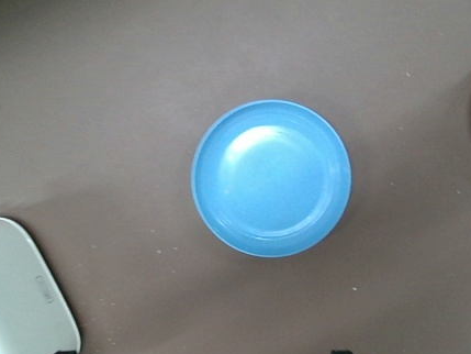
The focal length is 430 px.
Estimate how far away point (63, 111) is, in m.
0.556
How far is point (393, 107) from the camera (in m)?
0.535
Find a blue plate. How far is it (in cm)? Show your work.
Position in the image: (271, 170)
Edge pixels: (191, 178), (350, 178)
Apparent size = 350 - 191 = 159 px
Actual size ≈ 20.0 cm
Distance = focal length × actual size / apparent size = 430 × 20.0 / 159 = 54.1 cm
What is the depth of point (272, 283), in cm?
57.7
